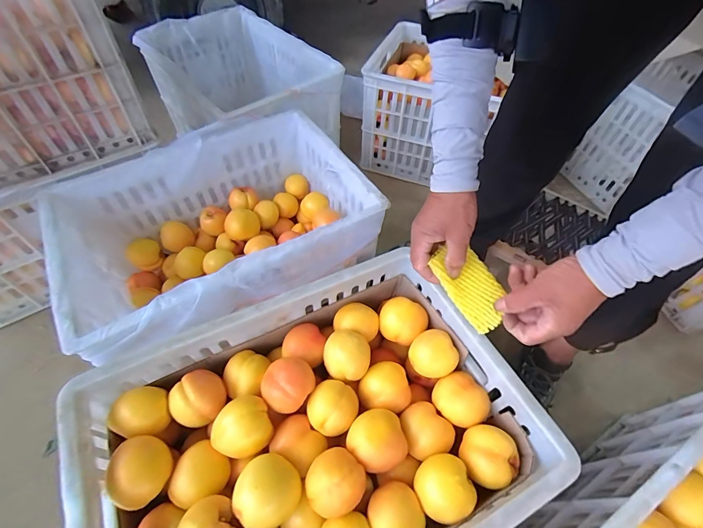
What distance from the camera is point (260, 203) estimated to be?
78.2 centimetres

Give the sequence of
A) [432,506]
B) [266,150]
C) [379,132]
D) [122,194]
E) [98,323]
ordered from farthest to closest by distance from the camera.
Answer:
[379,132]
[266,150]
[122,194]
[98,323]
[432,506]

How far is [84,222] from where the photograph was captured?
606 millimetres

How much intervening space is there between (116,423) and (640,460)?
0.686 meters

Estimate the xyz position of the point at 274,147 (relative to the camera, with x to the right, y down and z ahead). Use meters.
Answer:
(-0.171, -0.257, 0.769)

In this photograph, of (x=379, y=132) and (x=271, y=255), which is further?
(x=379, y=132)

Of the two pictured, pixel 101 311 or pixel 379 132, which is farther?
pixel 379 132

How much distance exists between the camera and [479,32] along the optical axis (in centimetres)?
31.8

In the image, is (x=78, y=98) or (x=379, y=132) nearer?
(x=78, y=98)

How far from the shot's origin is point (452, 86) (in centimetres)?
33.2

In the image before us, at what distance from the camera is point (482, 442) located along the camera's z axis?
1.439 ft

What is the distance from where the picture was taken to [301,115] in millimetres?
736

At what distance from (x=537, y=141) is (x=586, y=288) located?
327mm

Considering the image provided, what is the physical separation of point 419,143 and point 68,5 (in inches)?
30.02

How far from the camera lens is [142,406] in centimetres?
44.2

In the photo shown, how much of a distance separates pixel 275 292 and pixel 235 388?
14.9 cm

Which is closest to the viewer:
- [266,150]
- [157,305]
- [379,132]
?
[157,305]

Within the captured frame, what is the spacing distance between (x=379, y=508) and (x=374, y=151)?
89.7 cm

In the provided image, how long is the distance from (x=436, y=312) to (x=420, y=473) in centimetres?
21.3

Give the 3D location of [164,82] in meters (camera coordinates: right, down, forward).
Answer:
(-0.512, -0.497, 0.951)

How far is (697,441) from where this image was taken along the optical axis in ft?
1.303

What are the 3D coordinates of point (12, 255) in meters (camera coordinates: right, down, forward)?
(-0.666, -0.016, 0.683)

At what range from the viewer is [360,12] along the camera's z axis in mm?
1840
